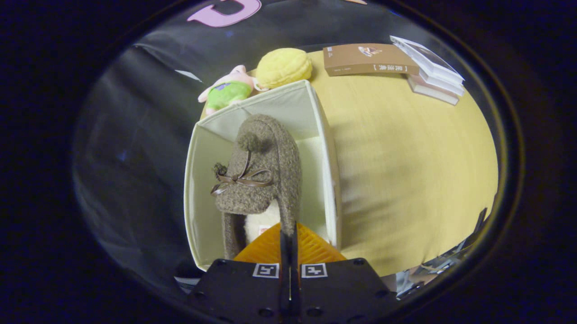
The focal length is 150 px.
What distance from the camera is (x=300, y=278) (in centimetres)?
5.5

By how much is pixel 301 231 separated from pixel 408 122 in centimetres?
32.7

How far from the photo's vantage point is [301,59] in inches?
10.54

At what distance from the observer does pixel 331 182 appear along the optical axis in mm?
111

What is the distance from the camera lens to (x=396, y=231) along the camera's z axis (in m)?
0.200

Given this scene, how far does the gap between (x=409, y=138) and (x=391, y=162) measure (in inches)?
3.11

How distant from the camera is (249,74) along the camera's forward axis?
1.553ft

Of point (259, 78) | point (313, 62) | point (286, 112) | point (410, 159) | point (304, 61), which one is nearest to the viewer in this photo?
point (286, 112)

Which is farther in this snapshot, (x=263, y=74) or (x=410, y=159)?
(x=263, y=74)

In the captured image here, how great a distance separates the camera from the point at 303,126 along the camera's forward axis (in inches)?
9.33

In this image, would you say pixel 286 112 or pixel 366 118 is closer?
pixel 286 112

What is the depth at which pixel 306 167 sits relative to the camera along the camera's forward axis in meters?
0.285

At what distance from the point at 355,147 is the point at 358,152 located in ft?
0.038

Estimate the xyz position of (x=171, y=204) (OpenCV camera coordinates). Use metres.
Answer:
(-0.520, 0.184, 0.461)

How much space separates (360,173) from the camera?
0.253 meters

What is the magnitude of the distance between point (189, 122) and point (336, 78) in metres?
0.693

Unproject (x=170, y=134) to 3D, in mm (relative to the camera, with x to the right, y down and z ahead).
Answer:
(-549, -174, 485)

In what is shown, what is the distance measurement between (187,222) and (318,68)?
53.4cm

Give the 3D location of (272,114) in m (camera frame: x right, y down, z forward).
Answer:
(-0.029, -0.087, 0.199)

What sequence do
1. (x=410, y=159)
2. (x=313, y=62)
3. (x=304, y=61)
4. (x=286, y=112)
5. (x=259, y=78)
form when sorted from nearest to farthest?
(x=286, y=112) → (x=410, y=159) → (x=304, y=61) → (x=259, y=78) → (x=313, y=62)

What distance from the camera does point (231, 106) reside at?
17.4cm

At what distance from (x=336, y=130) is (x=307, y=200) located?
173mm
